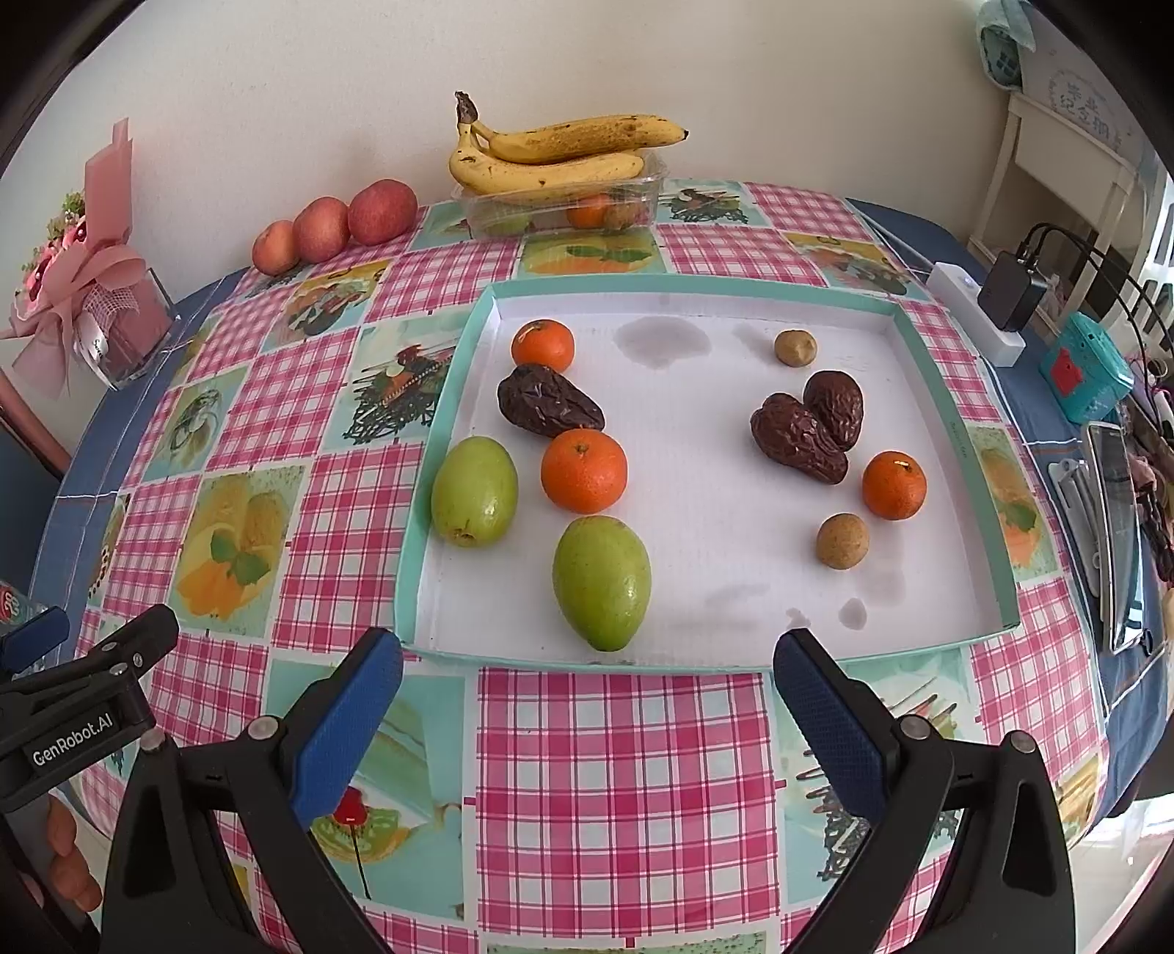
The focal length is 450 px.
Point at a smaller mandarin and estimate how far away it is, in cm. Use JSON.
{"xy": [543, 344], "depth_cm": 22.7}
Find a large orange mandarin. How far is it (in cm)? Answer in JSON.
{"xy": [585, 470], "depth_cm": 18.4}
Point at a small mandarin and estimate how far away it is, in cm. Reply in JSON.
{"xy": [894, 486], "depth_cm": 17.3}
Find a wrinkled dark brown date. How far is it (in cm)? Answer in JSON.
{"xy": [549, 410], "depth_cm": 20.7}
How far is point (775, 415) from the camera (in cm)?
19.4
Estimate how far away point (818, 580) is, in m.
0.182
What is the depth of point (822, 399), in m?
0.201
